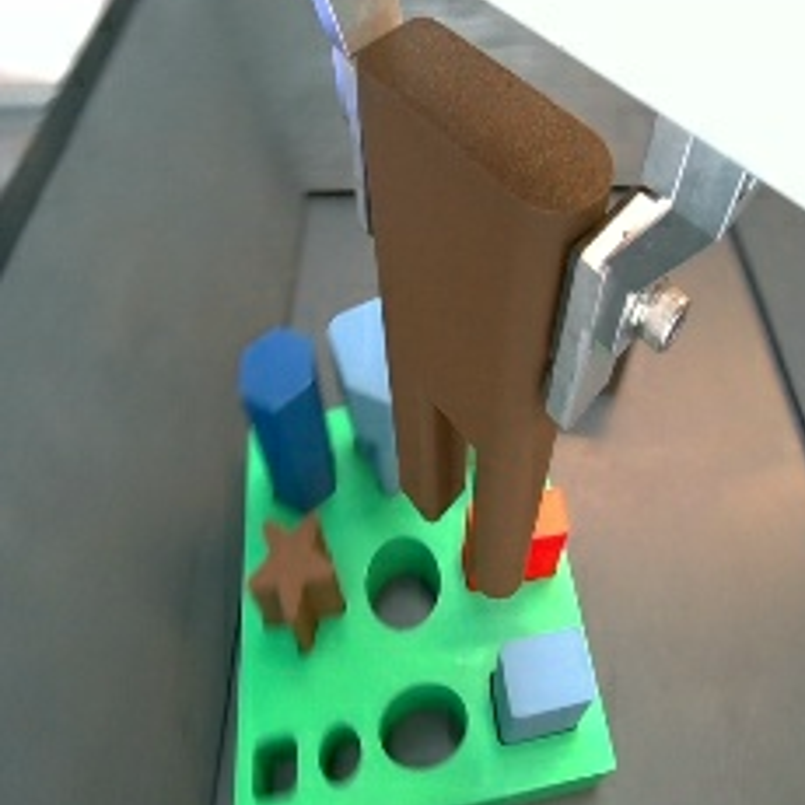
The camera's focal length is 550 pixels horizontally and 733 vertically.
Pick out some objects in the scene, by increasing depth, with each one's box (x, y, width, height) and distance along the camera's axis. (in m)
light blue block: [494, 626, 104, 120]; 0.306 m
brown star block: [248, 514, 98, 137]; 0.332 m
blue hexagonal prism: [238, 329, 98, 182]; 0.340 m
red block: [462, 486, 108, 106]; 0.349 m
light blue block: [329, 298, 70, 196]; 0.354 m

